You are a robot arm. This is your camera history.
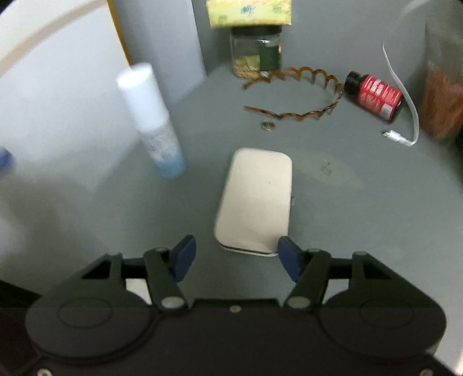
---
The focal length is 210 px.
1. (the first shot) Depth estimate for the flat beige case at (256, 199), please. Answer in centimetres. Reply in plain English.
Somewhere near 21cm.
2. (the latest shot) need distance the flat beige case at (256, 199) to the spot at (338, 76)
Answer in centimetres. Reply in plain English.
Best guess: 33cm.
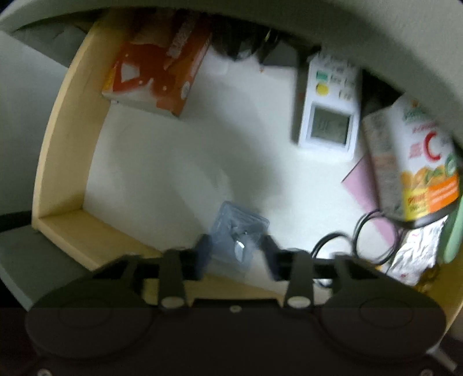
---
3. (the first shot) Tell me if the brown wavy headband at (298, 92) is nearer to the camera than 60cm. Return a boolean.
True
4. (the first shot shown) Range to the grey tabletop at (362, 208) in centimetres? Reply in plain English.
The depth is 20cm.
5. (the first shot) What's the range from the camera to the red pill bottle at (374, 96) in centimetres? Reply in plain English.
It's about 26cm away.
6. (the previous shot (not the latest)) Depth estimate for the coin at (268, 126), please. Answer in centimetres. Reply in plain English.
The coin at (268, 126) sits about 29cm away.
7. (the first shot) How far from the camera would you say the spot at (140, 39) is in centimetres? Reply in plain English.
Depth: 33cm.
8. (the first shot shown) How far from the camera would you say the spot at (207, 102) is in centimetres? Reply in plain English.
Roughly 33cm from the viewpoint.
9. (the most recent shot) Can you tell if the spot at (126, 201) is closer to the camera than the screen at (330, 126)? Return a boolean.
False
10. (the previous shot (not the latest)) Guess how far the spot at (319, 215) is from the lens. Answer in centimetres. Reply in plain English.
Looks like 21cm.
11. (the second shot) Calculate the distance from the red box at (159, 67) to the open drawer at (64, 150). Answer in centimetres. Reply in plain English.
~10cm
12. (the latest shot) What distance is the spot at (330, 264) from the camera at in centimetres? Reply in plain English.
Around 8cm.
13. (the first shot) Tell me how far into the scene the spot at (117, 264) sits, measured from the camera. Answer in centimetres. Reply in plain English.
7cm, roughly.
